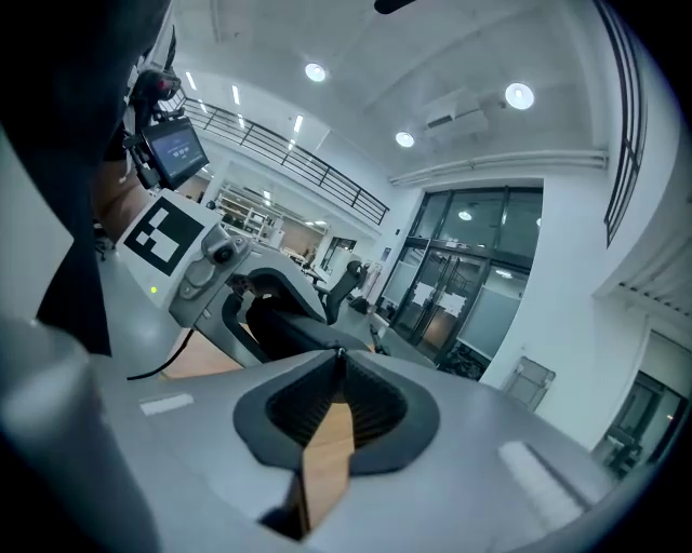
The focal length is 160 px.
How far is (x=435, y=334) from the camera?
3.068 meters

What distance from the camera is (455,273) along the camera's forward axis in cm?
314.7

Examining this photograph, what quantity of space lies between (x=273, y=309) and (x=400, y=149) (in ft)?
18.480

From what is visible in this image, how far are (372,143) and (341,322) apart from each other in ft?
16.913

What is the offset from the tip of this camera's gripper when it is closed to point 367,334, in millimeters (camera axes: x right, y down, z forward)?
(499, 1217, 3051)

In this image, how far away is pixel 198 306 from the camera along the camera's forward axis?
118 millimetres

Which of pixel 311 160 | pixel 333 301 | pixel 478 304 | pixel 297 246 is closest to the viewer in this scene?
pixel 333 301

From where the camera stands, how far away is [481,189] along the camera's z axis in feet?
9.966

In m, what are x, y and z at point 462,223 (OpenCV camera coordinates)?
(2.912, -1.183, 3.382)

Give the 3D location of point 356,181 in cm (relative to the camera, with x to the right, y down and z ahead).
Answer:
(42.6, -280.9, 474.0)

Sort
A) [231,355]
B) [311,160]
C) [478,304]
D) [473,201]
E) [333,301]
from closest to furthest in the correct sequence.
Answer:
[231,355], [333,301], [478,304], [473,201], [311,160]

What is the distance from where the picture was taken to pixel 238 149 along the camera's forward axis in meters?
3.178

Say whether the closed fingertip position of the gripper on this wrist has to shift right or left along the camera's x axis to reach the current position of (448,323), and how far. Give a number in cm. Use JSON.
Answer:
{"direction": "right", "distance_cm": 216.0}

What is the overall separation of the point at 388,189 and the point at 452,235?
279.6cm

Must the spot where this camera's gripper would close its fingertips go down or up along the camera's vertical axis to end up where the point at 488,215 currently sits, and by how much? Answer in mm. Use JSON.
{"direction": "up", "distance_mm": 1311}

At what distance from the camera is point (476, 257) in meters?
2.843

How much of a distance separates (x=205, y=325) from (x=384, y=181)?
6053 mm

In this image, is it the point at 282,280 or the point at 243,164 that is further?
the point at 243,164

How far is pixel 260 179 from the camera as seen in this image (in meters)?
4.070

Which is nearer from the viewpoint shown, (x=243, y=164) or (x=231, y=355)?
(x=231, y=355)

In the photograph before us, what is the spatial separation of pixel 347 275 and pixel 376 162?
192.70 inches

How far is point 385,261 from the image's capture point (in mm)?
4711

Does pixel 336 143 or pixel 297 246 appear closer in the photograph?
pixel 336 143

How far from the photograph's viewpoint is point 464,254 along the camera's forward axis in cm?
309.1

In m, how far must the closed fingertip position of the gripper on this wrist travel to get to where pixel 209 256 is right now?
0.140

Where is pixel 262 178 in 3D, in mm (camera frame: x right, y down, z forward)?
(-2261, -2614, 3972)
